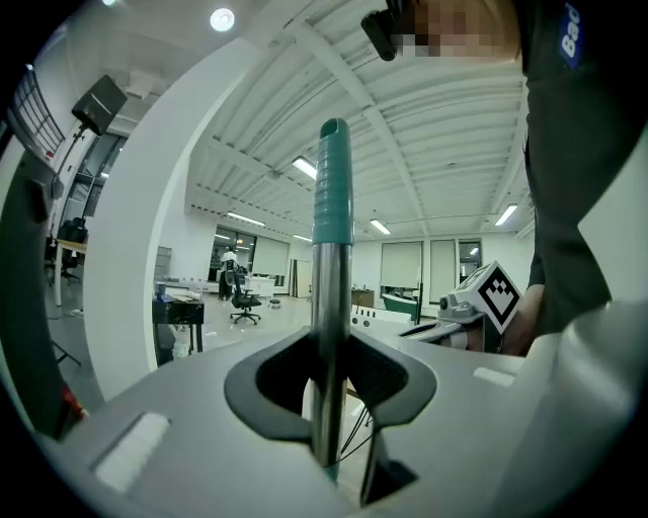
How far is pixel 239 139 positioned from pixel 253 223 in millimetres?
2960

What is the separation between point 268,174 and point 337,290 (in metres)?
2.452

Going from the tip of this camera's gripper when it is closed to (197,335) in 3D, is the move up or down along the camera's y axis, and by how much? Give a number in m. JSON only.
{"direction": "down", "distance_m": 0.529}

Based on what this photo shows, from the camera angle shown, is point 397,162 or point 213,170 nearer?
point 397,162

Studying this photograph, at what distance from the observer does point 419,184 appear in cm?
240.8

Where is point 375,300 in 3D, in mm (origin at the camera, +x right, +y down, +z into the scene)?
(1742, 1680, 5168)

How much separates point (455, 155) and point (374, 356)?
275.3cm

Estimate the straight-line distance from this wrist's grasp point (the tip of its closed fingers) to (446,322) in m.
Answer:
0.172

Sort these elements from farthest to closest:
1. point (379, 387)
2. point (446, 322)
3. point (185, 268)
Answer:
point (185, 268)
point (446, 322)
point (379, 387)

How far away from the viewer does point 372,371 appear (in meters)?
0.069

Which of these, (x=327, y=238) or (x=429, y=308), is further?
(x=429, y=308)

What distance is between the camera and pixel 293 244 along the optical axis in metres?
5.925

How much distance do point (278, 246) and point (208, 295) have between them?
3.045 metres

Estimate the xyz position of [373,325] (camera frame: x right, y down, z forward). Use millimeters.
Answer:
(724, 1106, 2179)

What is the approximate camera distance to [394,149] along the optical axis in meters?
1.608

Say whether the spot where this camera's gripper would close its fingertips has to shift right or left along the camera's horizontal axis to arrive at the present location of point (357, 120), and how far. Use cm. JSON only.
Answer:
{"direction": "right", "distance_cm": 36.2}

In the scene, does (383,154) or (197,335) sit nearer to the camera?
(197,335)

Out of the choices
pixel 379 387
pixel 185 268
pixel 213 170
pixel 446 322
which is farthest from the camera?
pixel 185 268

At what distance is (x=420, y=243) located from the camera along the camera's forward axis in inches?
181.20

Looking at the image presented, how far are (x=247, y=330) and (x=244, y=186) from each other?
3.026 m

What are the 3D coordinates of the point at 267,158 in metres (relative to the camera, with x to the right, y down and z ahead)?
(-0.956, -1.570, 2.164)

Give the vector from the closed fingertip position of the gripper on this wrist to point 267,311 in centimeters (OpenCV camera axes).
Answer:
(-164.6, 155.0, 385.9)

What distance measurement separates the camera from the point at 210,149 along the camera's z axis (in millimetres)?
1678

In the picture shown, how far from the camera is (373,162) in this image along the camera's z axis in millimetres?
2100

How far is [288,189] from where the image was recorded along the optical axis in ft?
9.075

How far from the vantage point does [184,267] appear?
3920 mm

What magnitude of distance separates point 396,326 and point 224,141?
376.3 centimetres
